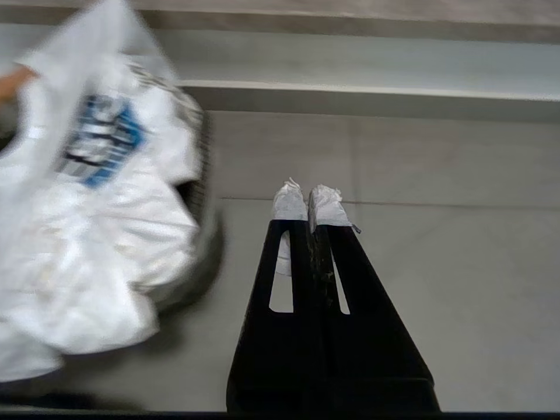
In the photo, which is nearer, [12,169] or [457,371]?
[12,169]

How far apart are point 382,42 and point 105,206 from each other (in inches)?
23.20

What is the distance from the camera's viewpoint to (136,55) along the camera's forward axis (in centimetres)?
54.4

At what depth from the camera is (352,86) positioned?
2.706ft

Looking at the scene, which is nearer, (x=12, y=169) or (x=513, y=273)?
(x=12, y=169)

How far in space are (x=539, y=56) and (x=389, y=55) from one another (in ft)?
0.94

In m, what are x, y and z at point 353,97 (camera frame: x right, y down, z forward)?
(0.163, -0.253, 0.843)

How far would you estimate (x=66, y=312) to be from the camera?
33.8cm

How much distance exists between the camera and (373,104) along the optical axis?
858 mm

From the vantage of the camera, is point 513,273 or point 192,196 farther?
point 513,273

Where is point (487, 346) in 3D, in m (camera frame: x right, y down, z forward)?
(0.365, 0.239, 0.660)

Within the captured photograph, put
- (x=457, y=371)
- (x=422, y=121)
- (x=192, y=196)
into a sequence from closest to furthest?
(x=192, y=196)
(x=457, y=371)
(x=422, y=121)

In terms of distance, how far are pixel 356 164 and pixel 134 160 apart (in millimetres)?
513

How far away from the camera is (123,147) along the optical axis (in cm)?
45.8

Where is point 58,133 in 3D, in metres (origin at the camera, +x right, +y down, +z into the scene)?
(-0.277, -0.095, 0.462)

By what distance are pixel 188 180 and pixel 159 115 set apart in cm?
10.5

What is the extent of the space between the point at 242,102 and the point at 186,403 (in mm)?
632

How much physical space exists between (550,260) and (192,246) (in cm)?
71.1

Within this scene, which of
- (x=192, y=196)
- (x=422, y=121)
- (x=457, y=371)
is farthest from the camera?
(x=422, y=121)

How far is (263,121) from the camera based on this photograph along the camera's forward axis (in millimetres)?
884

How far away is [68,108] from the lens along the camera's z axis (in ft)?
1.55

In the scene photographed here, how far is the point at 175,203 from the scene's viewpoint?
401 mm

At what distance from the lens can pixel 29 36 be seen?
2.387 ft
